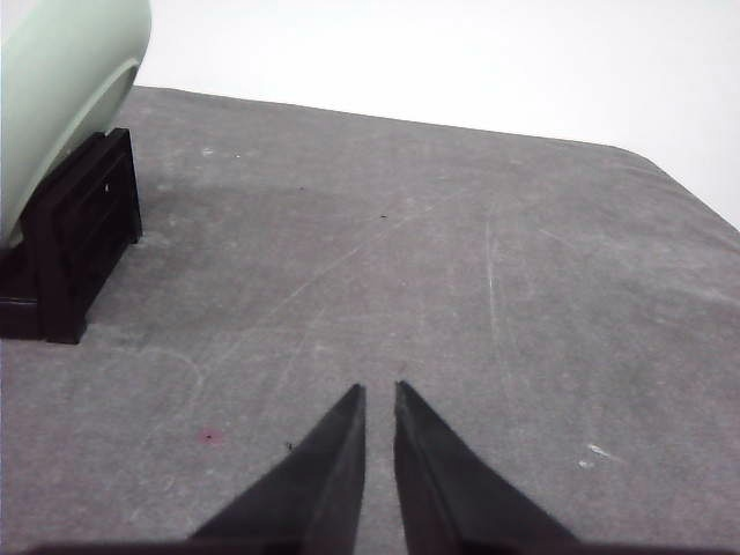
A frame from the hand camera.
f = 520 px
The distance from the camera to the pale green plate at x=58, y=80 is 0.21 m.
The distance from the camera to pixel x=302, y=249 is 0.39 m.
The distance from the camera to pixel x=300, y=58 is 0.66 m.
